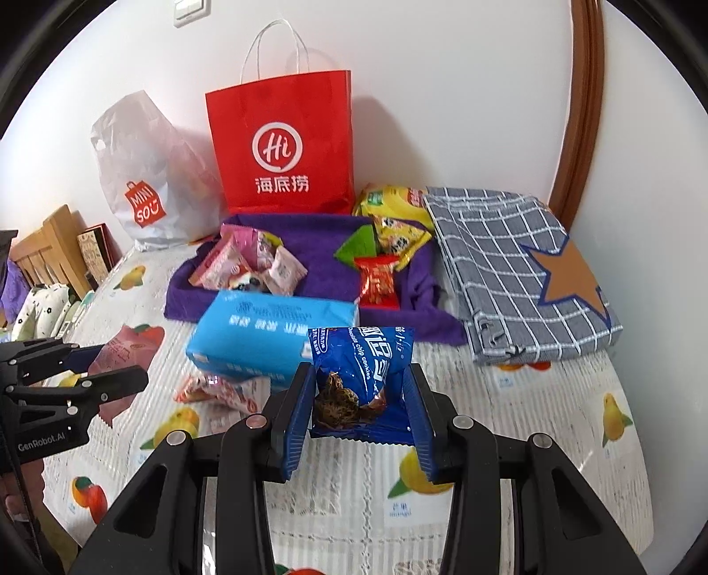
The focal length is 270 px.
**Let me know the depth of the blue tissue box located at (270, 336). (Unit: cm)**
approximately 22.5 centimetres

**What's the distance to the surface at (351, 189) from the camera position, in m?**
approximately 0.422 metres

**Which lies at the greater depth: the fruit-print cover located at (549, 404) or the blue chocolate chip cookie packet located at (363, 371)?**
the fruit-print cover

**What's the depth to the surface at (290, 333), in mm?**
approximately 227 millimetres

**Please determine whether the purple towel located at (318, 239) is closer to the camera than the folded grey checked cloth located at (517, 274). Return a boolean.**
false

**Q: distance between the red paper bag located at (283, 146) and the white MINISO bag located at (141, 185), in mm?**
approximately 270 millimetres

